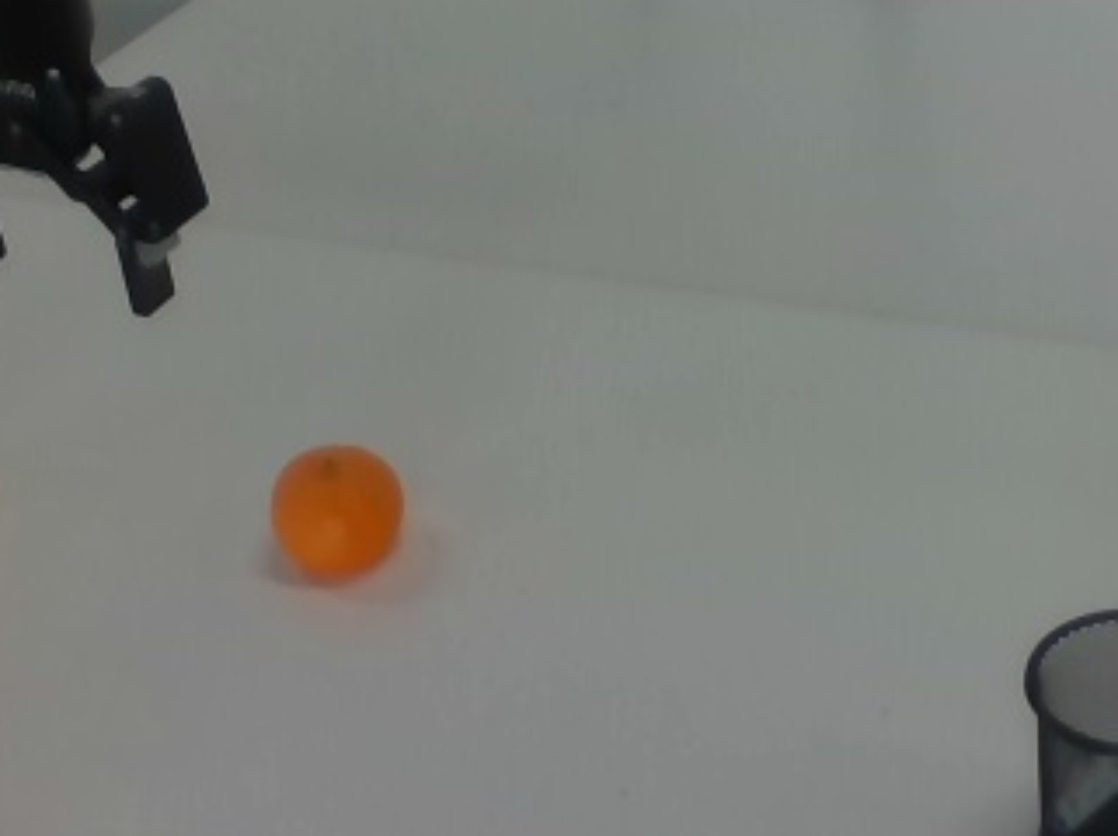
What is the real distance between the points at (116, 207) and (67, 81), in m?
0.054
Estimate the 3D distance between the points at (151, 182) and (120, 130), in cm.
2.4
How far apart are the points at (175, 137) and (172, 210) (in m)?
0.029
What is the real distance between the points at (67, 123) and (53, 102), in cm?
1.0
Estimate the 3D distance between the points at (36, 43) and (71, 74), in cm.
2.1
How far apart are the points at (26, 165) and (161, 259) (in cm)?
6.6
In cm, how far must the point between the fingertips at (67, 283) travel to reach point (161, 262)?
6.1
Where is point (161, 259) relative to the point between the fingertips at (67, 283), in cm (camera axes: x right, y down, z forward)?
4.8, -0.8, -3.7
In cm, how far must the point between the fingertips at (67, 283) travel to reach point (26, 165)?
6.7
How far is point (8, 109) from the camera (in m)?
0.851
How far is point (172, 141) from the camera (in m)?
0.844
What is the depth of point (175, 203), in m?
0.853
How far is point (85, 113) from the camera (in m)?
0.837
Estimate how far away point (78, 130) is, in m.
0.842
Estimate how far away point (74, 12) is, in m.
0.829
